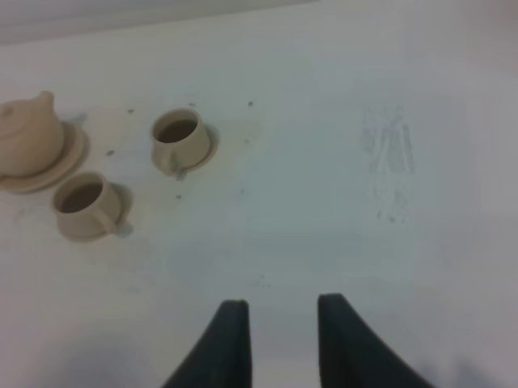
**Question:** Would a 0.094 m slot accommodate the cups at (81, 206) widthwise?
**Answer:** Yes

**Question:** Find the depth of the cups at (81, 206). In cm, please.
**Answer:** About 48.9 cm

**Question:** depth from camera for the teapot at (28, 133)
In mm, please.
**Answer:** About 522 mm

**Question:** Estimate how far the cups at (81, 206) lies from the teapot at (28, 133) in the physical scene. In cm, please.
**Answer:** About 10.7 cm

